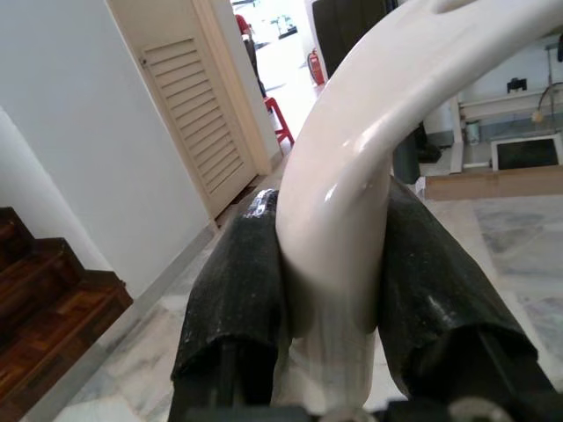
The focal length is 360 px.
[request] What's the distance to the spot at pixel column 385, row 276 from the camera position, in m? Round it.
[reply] I'd estimate 0.07 m.
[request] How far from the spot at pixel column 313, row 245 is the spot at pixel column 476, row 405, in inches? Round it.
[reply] The distance is about 2 in.
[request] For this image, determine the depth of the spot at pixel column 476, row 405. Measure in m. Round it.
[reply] The depth is 0.07 m.
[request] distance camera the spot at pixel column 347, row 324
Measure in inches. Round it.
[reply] Somewhere near 3 in.
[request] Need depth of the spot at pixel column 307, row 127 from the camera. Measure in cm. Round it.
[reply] Roughly 6 cm.
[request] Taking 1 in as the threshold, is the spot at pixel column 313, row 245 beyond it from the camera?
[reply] yep
